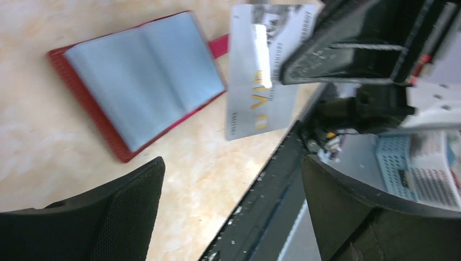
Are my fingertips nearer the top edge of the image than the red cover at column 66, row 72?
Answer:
no
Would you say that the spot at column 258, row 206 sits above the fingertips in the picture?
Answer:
no
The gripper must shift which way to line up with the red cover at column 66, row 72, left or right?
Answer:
left
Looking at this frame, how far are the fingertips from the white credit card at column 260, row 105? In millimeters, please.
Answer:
45 mm
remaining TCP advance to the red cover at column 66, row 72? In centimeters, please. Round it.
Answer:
7 cm
